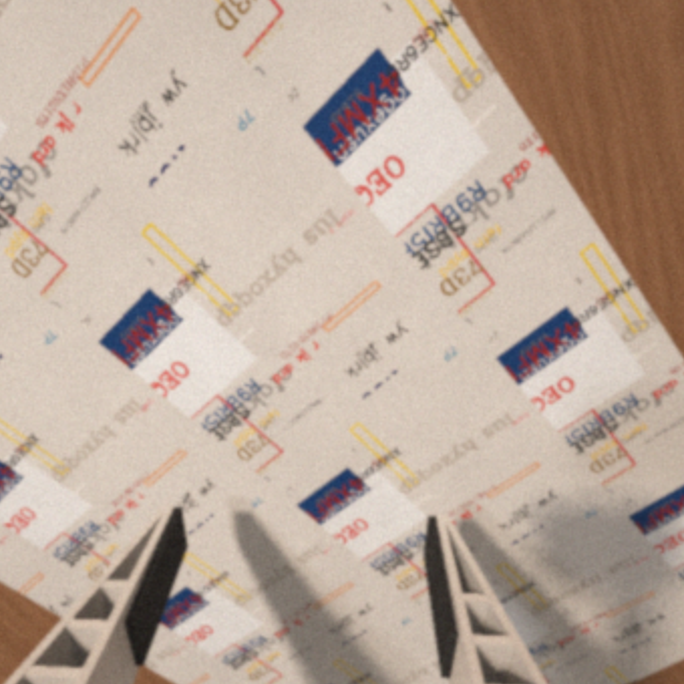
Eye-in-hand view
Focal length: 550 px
So how much further back is the spot at pixel column 155, row 650 than the spot at pixel column 485, row 13, then?
(a) 0.121 metres
(b) 0.072 metres
(c) 0.204 metres
(b)
So how much further back is the spot at pixel column 678, row 477 than the spot at pixel column 7, row 43, then?
(a) 0.011 metres
(b) 0.023 metres
(c) 0.045 metres
(c)
Find the depth of the spot at pixel column 198, row 155.
(a) 0.083 metres
(b) 0.128 metres
(b)
How far is the spot at pixel column 548, row 499 from me, looking through this camera?
(a) 0.088 metres
(b) 0.167 metres
(b)
